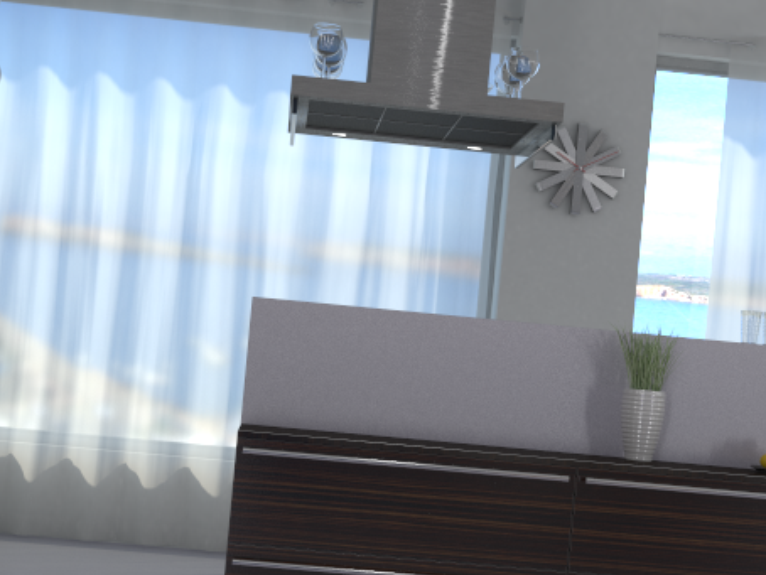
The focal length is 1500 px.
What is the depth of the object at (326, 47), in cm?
547.5
